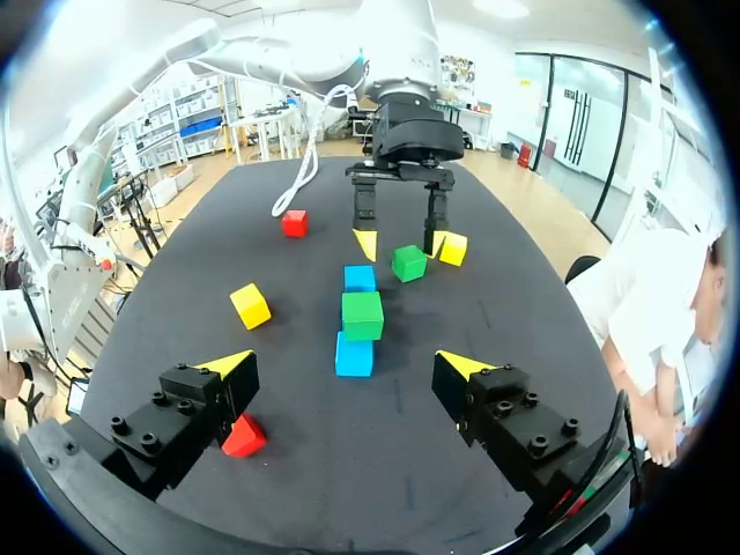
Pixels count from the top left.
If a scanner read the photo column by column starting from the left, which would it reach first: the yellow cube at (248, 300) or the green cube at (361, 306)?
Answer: The yellow cube
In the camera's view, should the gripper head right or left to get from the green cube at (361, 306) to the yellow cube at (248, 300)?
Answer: Left
